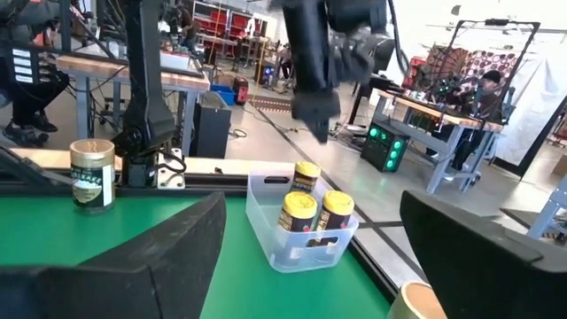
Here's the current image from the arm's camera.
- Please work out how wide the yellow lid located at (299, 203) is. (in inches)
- ~1.9 inches
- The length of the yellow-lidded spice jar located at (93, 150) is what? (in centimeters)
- ~11.9 centimeters
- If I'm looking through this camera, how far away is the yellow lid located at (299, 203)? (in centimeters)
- ~41.7 centimeters
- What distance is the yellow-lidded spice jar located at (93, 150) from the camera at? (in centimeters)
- ~43.9 centimeters
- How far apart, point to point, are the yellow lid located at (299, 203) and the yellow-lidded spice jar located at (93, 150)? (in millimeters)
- ~327 millimeters
